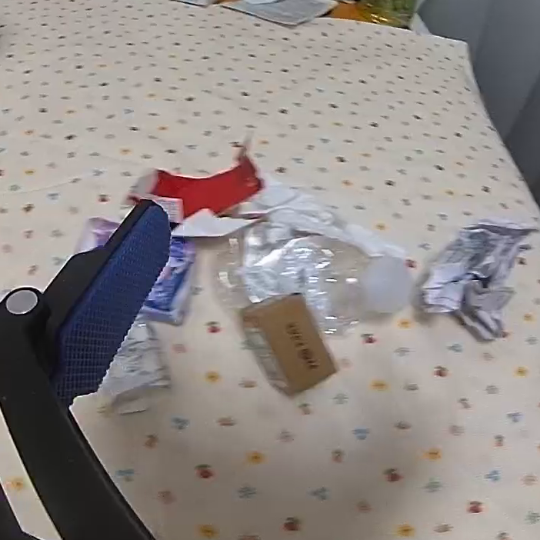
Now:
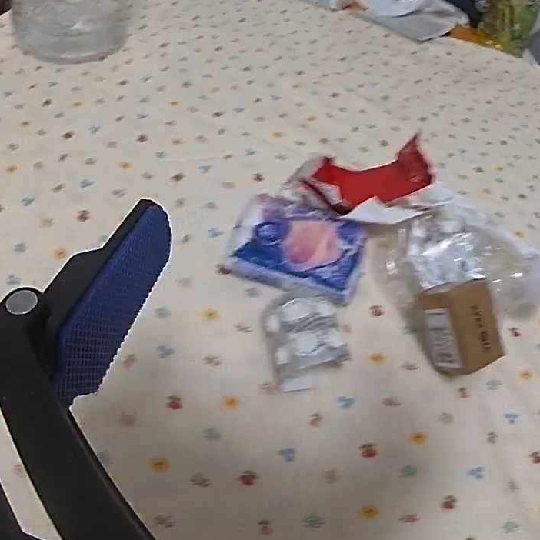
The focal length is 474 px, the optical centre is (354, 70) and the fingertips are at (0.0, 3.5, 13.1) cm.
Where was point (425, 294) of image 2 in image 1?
[244, 311]
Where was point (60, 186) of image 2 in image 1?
out of view
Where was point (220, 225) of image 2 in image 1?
[62, 252]
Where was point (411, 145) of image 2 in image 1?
[243, 148]
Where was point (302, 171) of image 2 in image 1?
[138, 188]
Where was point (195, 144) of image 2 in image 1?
[47, 171]
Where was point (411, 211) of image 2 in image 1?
[241, 220]
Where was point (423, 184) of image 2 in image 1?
[256, 189]
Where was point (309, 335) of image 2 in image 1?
[124, 360]
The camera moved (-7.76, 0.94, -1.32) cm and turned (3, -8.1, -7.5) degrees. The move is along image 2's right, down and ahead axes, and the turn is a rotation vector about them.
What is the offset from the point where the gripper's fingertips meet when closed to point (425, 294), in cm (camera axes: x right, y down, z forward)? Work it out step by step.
Match in image 1: (244, 311)
Lens distortion: too large to triangulate
Depth by eye: about 22.4 cm
Right of the camera: about 3.6 cm
Down from the camera: about 11.6 cm
From the fingertips = (right, down, depth) - fingertips = (3.6, 11.6, 22.4) - (0.0, 3.5, 13.1) = (3.6, 8.1, 9.3) cm
Between the fingers? no
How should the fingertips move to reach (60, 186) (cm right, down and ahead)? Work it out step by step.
Match in image 1: out of view, so can't triangulate
Depth by eye: about 24.8 cm
Right of the camera: about -18.4 cm
Down from the camera: about 7.2 cm
From the fingertips = (right, down, depth) - fingertips = (-18.4, 7.2, 24.8) - (0.0, 3.5, 13.1) = (-18.4, 3.7, 11.7) cm
Between the fingers? no
